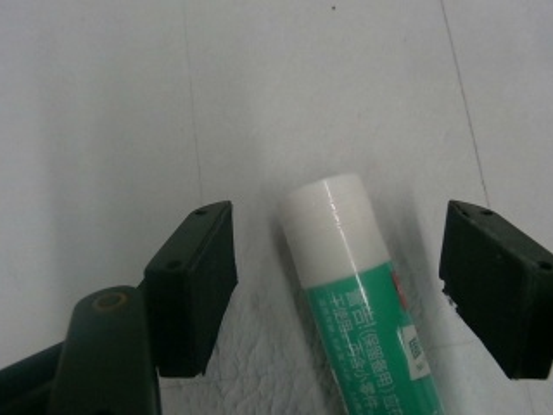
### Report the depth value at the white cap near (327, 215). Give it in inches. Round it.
4 inches

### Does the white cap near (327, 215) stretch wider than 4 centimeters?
No

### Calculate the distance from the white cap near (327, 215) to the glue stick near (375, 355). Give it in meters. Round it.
0.04 meters

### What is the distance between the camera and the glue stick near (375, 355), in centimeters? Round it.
9 centimeters

